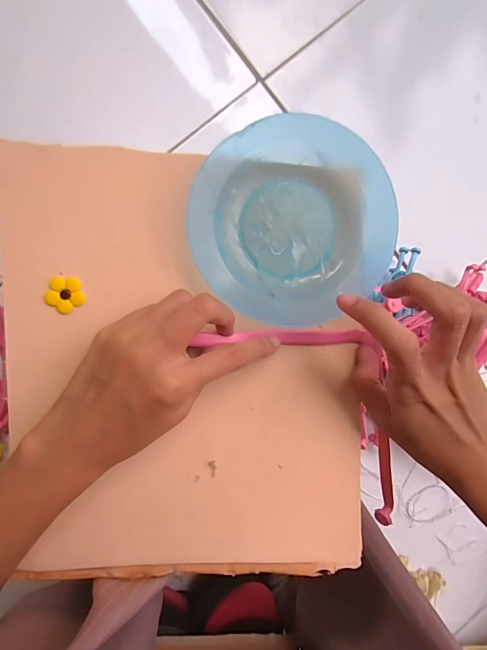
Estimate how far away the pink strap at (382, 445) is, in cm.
25.5
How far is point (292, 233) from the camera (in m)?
0.224
